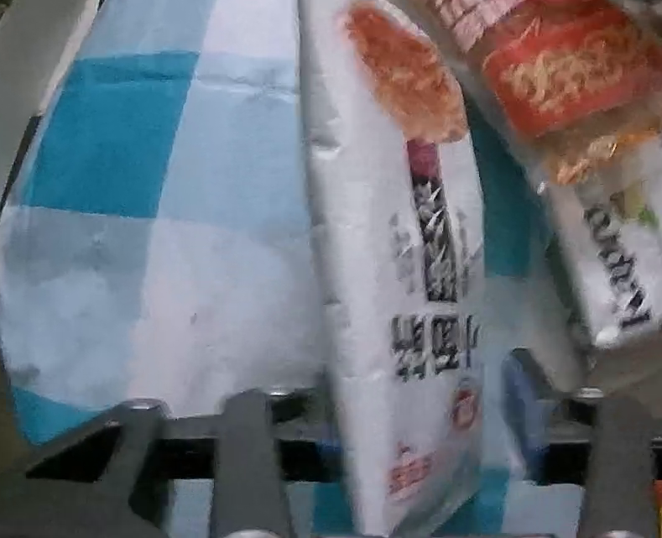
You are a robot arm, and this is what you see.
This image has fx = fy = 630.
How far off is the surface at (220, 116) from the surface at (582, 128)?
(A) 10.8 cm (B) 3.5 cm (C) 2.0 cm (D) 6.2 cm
(A)
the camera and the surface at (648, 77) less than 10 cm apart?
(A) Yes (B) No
(B)
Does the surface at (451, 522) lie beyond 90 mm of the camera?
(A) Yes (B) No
(A)
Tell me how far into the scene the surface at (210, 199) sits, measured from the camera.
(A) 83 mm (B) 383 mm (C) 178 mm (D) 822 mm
(C)
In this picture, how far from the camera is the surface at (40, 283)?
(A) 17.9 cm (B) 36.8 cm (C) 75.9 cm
(A)
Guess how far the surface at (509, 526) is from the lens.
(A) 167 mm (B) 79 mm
(A)
